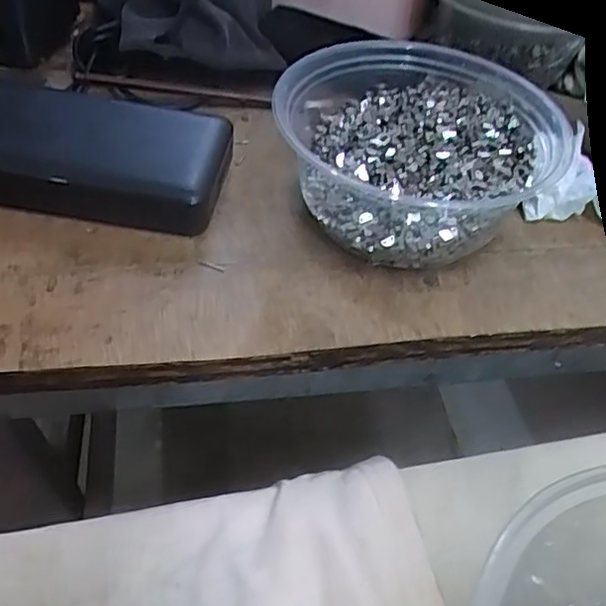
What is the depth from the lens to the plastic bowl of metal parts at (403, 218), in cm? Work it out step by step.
Edges: (278, 131), (573, 131)
Real size across the line of sight ≈ 14.6 cm
Size in pixels = 573 - 278 = 295 px
Focal length ≈ 650 px
Depth = focal length × real size / size in pixels = 650 × 14.6 / 295 = 32.2 cm
